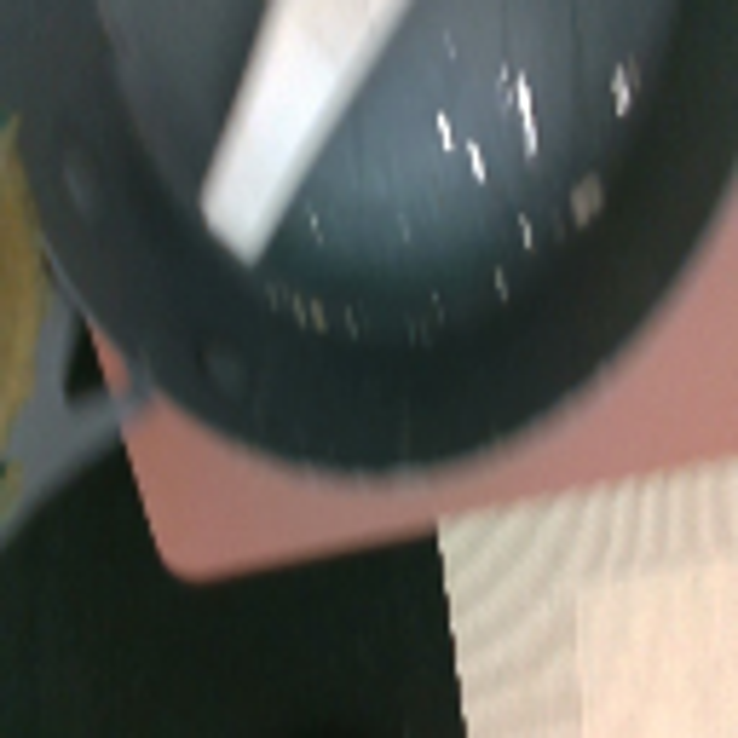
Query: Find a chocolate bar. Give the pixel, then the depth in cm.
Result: I can't see the chocolate bar here.
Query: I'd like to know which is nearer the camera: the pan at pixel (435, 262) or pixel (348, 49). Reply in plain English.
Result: Pixel (348, 49) is closest.
